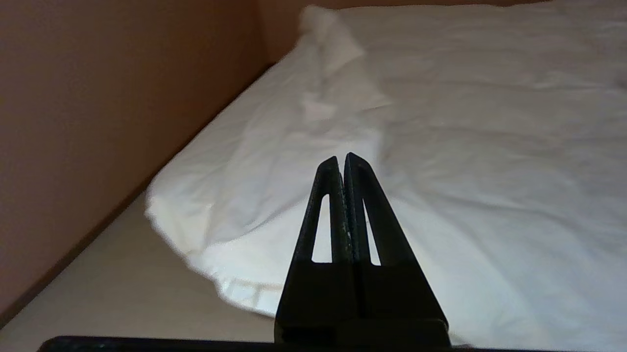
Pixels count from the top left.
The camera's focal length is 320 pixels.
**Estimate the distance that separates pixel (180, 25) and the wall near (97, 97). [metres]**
0.724 m

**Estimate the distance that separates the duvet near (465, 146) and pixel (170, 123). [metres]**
1.691 m

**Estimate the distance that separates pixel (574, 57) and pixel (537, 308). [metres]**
0.952 m

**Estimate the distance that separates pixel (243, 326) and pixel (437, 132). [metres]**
0.899 m

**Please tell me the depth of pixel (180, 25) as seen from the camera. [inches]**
74.2 in

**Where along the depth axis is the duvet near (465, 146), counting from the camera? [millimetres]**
759 mm

